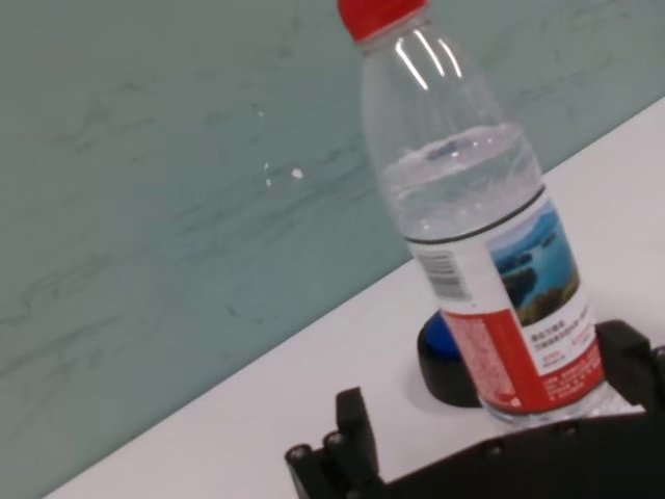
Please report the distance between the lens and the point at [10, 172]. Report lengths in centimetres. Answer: 44.5
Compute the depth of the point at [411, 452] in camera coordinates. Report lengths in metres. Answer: 0.346
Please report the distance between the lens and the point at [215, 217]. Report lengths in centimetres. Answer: 51.0
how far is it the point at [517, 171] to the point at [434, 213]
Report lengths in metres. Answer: 0.035
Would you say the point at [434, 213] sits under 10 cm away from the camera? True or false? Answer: false
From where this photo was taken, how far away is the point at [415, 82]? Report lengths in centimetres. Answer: 24.2
